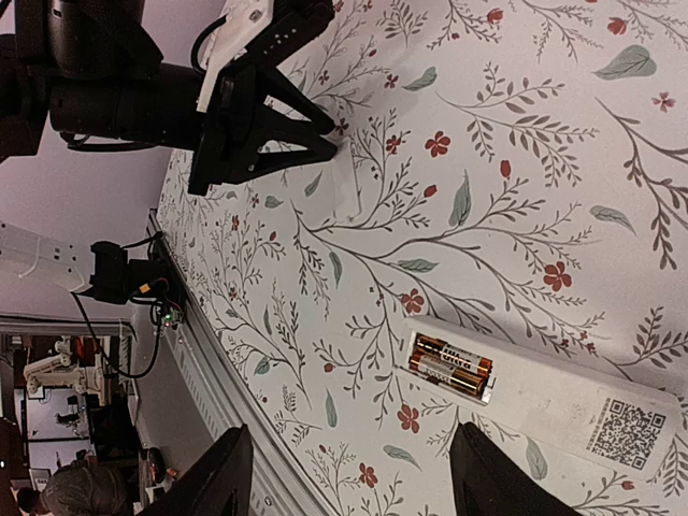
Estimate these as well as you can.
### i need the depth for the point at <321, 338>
0.274 meters

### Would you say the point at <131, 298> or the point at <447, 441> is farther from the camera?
the point at <131, 298>

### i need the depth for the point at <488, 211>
0.185 meters

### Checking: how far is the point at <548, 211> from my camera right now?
0.160 meters

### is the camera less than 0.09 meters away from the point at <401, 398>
no

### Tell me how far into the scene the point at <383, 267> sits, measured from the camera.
0.236 meters

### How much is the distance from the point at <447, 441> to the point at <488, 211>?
0.132 meters

